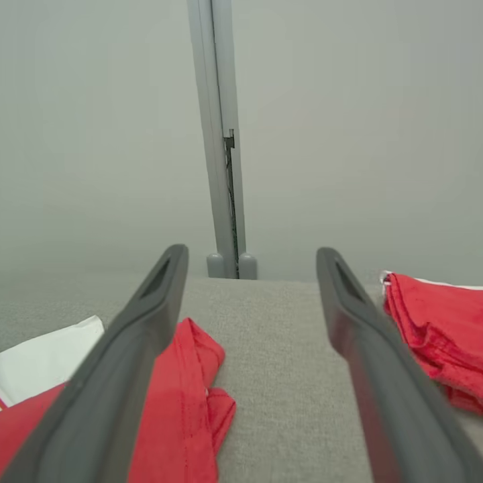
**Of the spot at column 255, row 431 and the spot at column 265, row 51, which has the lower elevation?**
The spot at column 255, row 431

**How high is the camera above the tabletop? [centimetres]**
21.5 centimeters

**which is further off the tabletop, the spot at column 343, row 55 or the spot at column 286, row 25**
The spot at column 286, row 25

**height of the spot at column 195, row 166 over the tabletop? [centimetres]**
8.4 centimeters

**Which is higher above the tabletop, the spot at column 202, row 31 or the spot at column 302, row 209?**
The spot at column 202, row 31

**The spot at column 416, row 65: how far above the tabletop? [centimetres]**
23.3 centimeters

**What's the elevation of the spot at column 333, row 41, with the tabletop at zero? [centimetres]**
27.1 centimeters

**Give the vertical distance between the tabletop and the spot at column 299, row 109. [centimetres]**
17.7 centimeters

